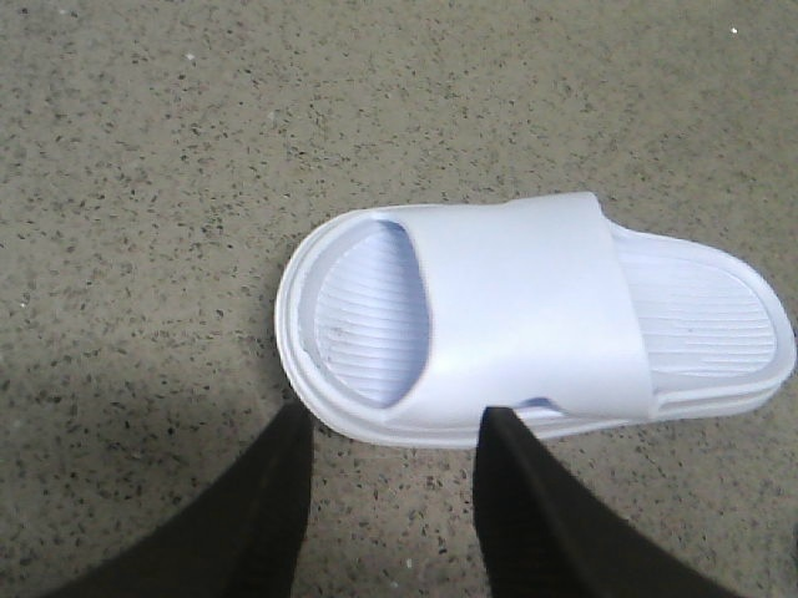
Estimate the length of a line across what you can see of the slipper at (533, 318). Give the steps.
True size ≈ 9.2 cm
Edge pixels: (525, 199), (542, 436)
Size in the image = √((542 − 525)² + (436 − 199)²) = 238 px
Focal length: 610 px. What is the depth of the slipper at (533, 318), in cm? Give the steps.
Distance from the camera = focal length × true size ÷ size in the image = 610 × 9.2 ÷ 238 = 23.6 cm
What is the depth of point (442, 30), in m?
0.34
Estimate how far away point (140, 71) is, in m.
0.26
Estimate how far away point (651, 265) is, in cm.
27.7
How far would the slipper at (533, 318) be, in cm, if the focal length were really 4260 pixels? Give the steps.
Distance from the camera = focal length × true size ÷ size in the image = 4260 × 9.2 ÷ 238 = 164.7 cm
